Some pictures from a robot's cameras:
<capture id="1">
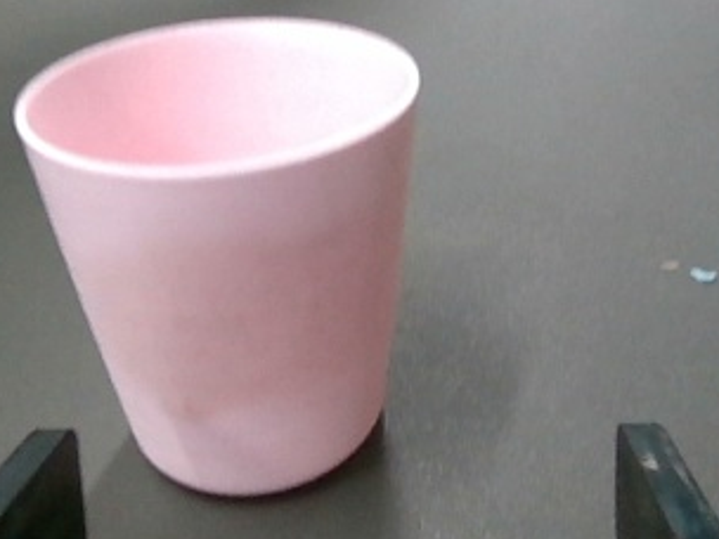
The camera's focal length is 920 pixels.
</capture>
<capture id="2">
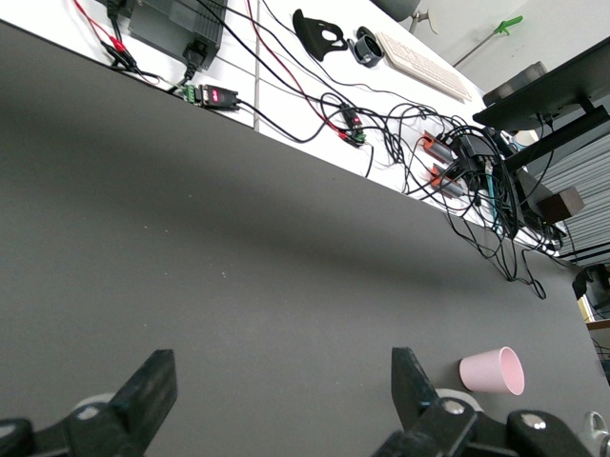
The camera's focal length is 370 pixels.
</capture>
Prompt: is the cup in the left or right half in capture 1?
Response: left

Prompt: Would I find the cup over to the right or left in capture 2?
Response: right

